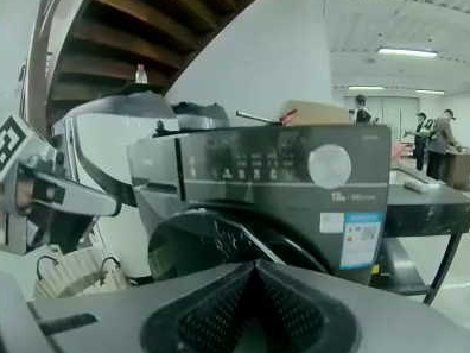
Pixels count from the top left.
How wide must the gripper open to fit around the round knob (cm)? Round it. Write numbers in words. six centimetres
